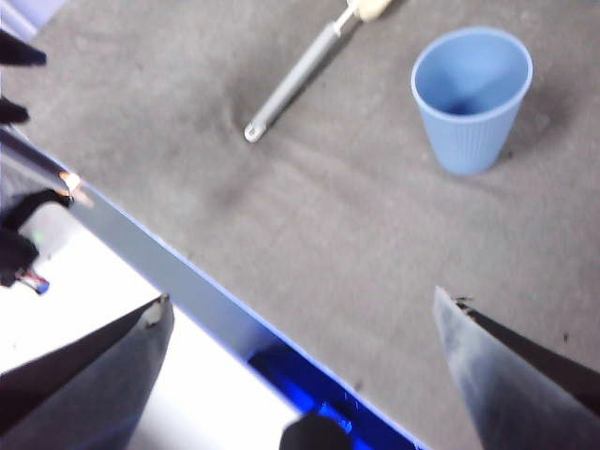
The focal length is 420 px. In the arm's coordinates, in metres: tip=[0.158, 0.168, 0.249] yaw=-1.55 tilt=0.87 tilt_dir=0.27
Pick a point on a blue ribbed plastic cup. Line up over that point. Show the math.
Blue ribbed plastic cup: at (472, 79)
Going straight down, the gripper lands at: (386, 387)
Offset right in the image ≈ 0.095 m
Offset up in the image ≈ 0.232 m
Image right, in the arm's axes = (cos(yaw), sin(yaw)) = (cos(-1.55), sin(-1.55)) = (0.021, -1.000)
Image up, in the arm's axes = (-sin(yaw), cos(yaw)) = (1.000, 0.021)
Move = offset right * image right + offset up * image up = 0.095 * (0.021, -1.000) + 0.232 * (1.000, 0.021) = (0.234, -0.090) m
Target = tip + move = (0.158, 0.168) + (0.234, -0.090) = (0.392, 0.078) m
Length of the move = sqrt(0.234^2 + (-0.090)^2) = 0.251 m
Lined up before moving (within 0.02 m)? 0.251 >= 0.02, so no
